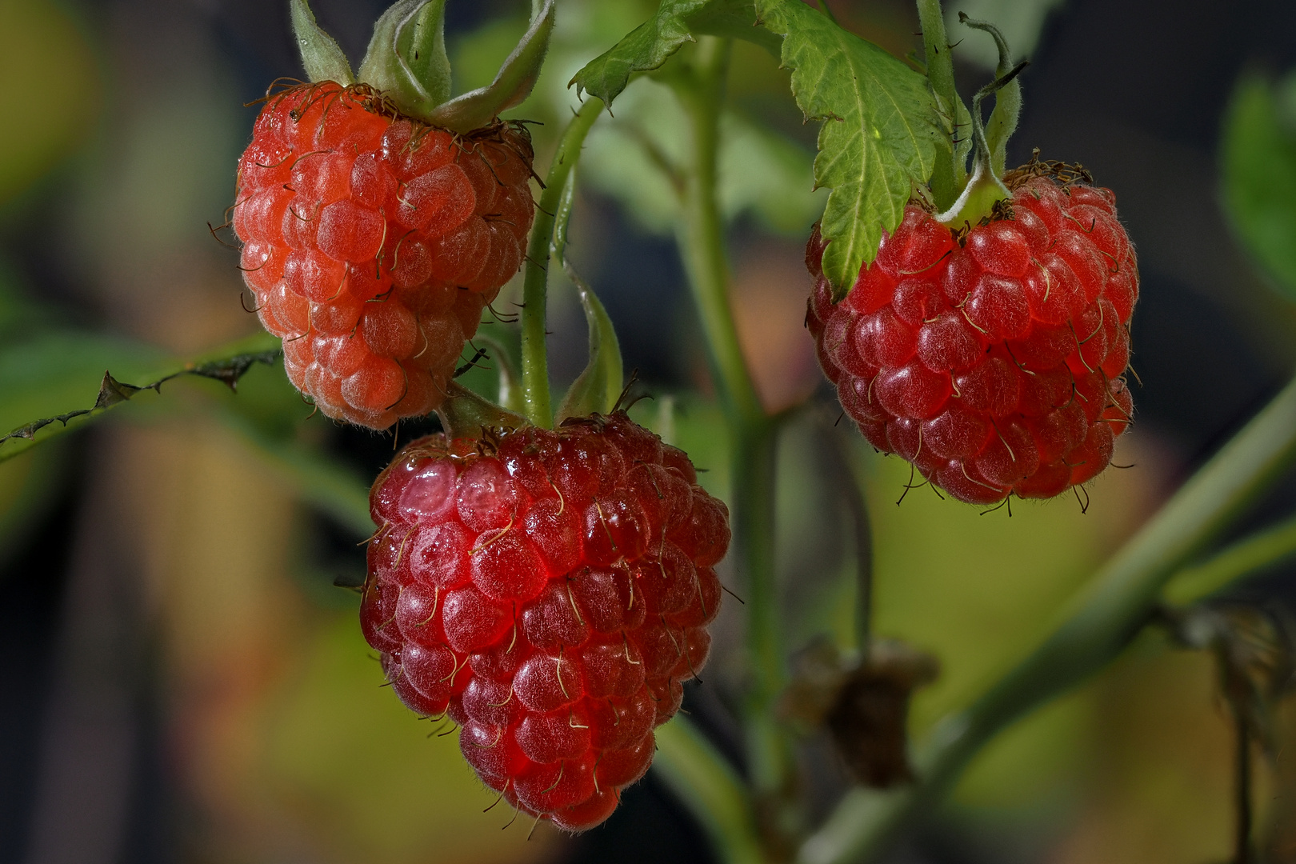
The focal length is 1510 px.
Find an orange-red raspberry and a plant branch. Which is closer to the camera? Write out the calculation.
Orange-red raspberry: pixel (547, 600), depth: about 7.5 cm
Plant branch: pixel (738, 418), depth: about 10.7 cm
Depths: 7.5 < 10.7
Answer: orange-red raspberry
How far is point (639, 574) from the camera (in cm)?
7.6
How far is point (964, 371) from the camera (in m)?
0.076
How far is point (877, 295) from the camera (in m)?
0.077
